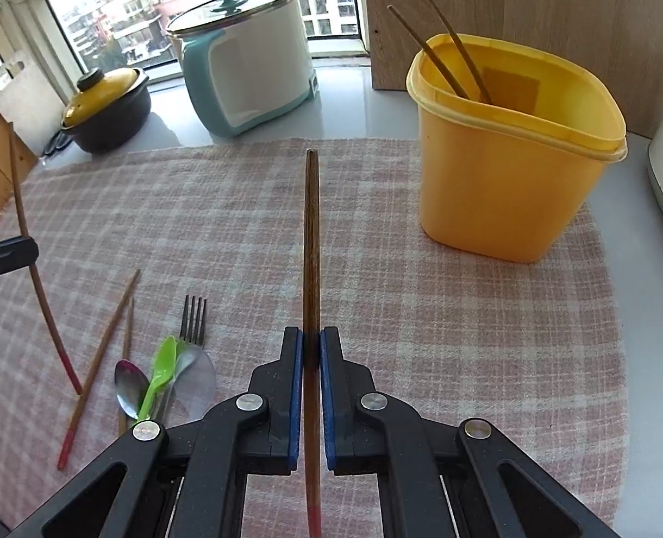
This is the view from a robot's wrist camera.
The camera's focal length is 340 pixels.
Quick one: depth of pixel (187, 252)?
29.6 centimeters
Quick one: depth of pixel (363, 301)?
25.4 centimeters
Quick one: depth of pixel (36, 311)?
28.1 centimeters
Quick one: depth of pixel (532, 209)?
18.9 centimeters
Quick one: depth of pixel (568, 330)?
21.5 centimeters
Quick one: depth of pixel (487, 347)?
22.2 centimeters
